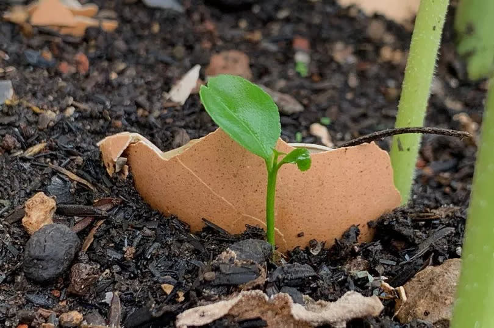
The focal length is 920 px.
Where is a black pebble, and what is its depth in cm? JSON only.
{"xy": [50, 252], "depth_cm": 13.6}
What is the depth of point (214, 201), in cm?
14.2
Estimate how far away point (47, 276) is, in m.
0.136
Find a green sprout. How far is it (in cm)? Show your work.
Position in the image: (251, 128)
Endpoints: (222, 75), (273, 246)
Size in pixels = sqrt((273 - 222)^2 + (246 - 75)^2) = 178 px
Actual size ≈ 2.6 cm
Distance from the camera = focal length * actual size / size in pixels = 920 * 2.6 / 178 = 13.4 cm
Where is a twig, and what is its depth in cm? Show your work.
Position in the image: (404, 131)
Endpoints: (337, 147), (468, 132)
Size in pixels = sqrt((468 - 337)^2 + (147 - 132)^2) = 132 px
Actual size ≈ 2.0 cm
Distance from the camera = focal length * actual size / size in pixels = 920 * 2.0 / 132 = 13.9 cm
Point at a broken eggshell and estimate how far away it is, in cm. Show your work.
Position in the image: (244, 180)
Endpoints: (105, 165), (398, 202)
Size in pixels = sqrt((398 - 105)^2 + (202 - 165)^2) = 295 px
Actual size ≈ 4.6 cm
Distance from the camera = focal length * actual size / size in pixels = 920 * 4.6 / 295 = 14.3 cm
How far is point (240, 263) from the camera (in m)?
0.131
